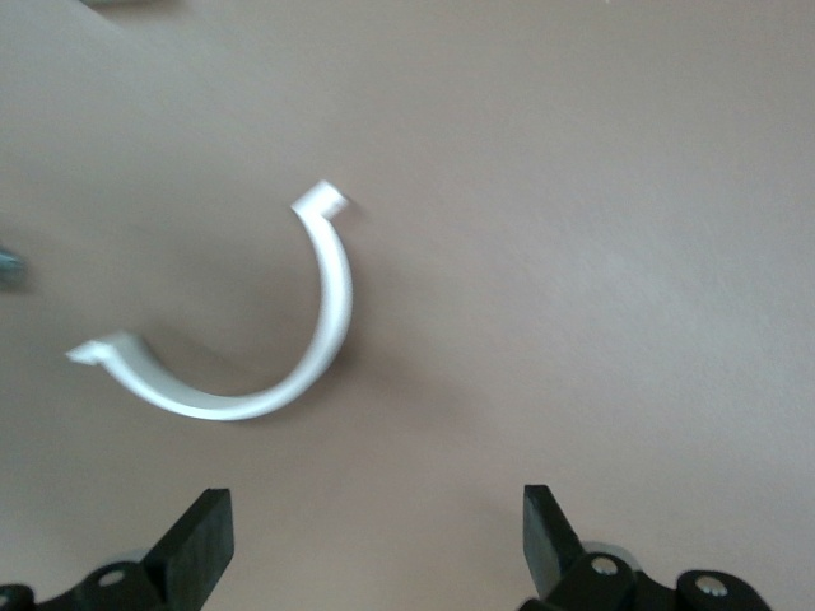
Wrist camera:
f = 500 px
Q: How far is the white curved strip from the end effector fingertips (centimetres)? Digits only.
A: 22.8
